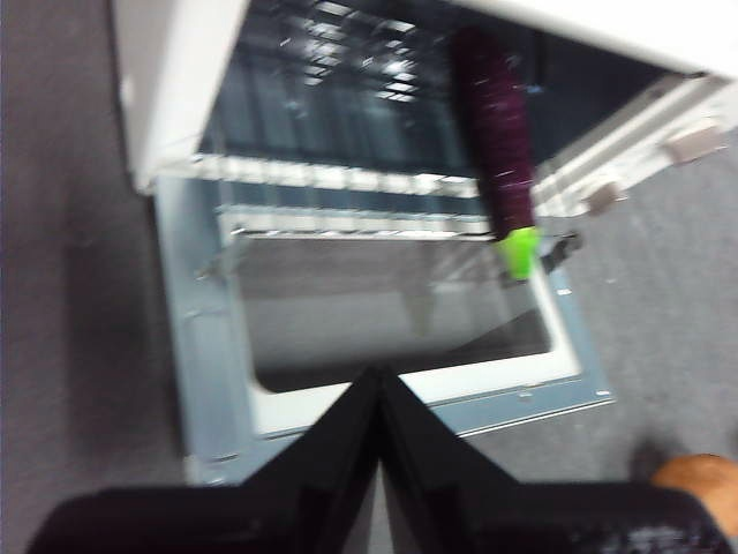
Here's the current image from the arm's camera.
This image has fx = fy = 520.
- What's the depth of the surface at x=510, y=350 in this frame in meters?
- Around 0.411 m.
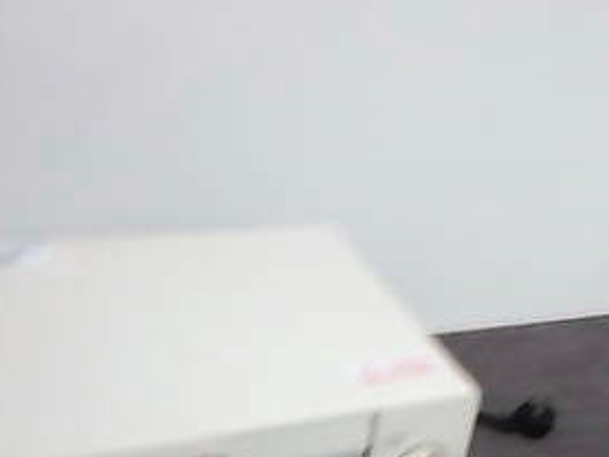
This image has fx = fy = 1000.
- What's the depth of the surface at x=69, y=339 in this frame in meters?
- Around 0.531 m.
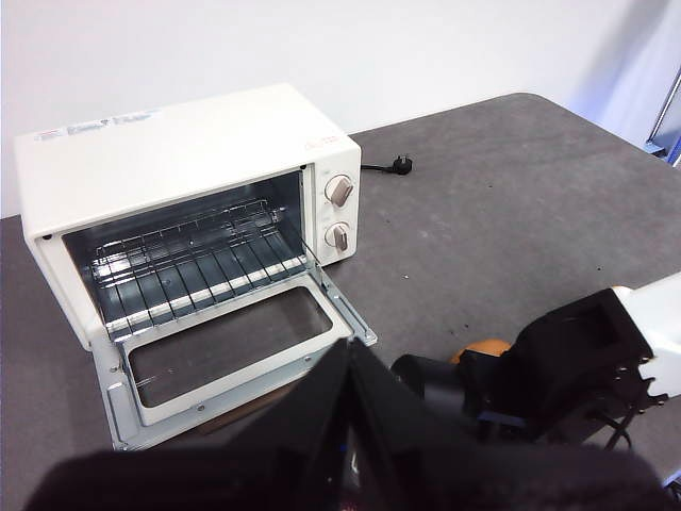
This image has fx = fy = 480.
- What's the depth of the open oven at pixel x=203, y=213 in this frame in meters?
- Around 0.713 m.
